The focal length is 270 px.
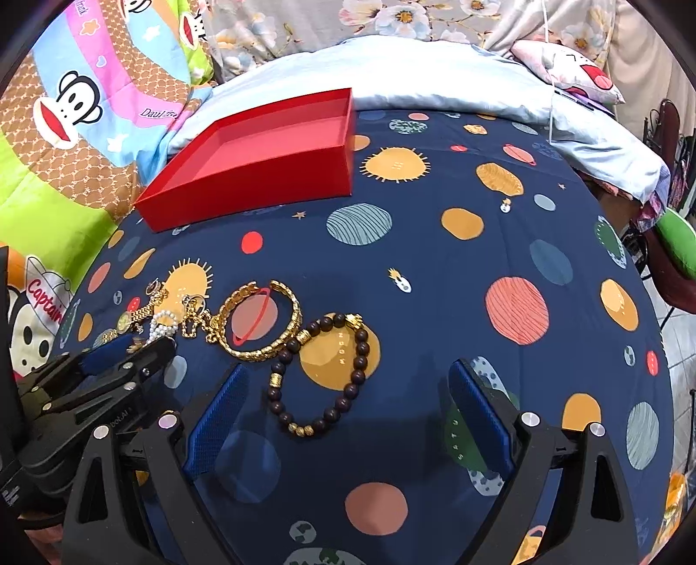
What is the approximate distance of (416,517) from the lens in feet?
0.305

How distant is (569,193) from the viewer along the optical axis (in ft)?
0.680

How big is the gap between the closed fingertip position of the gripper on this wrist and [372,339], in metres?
0.026

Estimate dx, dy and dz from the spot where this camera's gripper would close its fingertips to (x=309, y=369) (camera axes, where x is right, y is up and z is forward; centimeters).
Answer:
(-2.4, -0.7, 1.7)

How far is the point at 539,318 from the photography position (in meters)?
0.140

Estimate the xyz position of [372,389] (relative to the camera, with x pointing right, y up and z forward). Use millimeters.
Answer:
(12, -51, 135)

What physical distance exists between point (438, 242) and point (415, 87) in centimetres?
35.4

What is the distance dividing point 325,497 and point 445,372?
0.298 ft

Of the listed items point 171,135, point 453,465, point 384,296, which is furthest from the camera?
point 171,135

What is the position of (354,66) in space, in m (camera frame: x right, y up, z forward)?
(0.014, 0.602, 0.529)

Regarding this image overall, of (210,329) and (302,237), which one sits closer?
(210,329)

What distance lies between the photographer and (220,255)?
21.0cm

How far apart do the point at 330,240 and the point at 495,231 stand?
12.9 centimetres

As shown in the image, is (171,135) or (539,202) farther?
(171,135)

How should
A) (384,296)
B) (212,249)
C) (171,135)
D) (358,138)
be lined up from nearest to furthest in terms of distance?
1. (384,296)
2. (212,249)
3. (358,138)
4. (171,135)

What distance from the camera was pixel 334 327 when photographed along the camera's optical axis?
0.160 m

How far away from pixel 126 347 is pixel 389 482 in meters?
0.204

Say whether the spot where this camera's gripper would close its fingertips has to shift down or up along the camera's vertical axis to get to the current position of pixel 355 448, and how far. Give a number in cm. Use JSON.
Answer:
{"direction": "down", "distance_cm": 4.1}

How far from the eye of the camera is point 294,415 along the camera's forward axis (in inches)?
5.19

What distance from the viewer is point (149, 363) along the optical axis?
0.130 m

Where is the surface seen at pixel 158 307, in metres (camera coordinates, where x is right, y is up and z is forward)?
(-0.165, -0.013, 0.191)

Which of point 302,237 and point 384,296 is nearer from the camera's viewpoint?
point 384,296

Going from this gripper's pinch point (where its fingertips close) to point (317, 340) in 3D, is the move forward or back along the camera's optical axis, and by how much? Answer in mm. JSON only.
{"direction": "forward", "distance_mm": 27}

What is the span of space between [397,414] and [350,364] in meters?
0.038

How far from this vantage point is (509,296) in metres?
0.152

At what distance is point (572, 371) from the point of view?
116mm

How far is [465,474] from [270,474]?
0.325 ft
